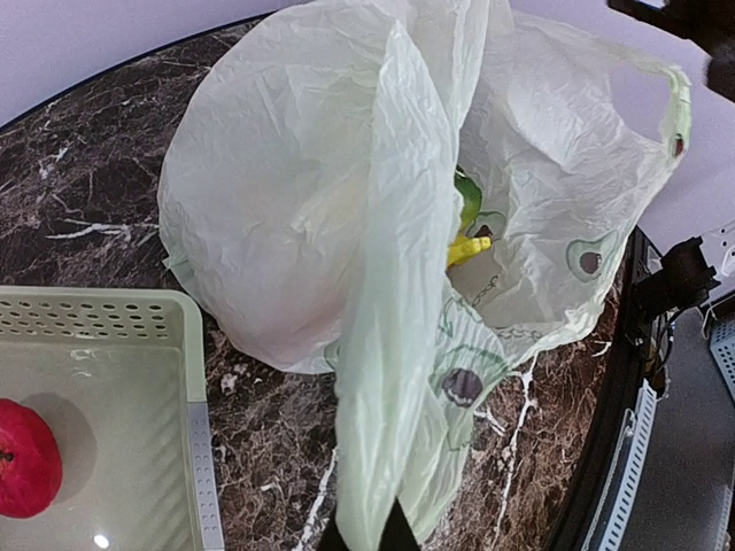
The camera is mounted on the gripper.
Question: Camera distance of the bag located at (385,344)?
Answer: 0.078 metres

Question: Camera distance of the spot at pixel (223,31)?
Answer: 0.466 metres

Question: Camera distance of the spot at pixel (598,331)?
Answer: 0.452 metres

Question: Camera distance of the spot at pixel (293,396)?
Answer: 0.290 metres

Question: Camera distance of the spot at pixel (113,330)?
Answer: 0.232 metres

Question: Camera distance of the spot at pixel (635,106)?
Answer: 0.509 metres

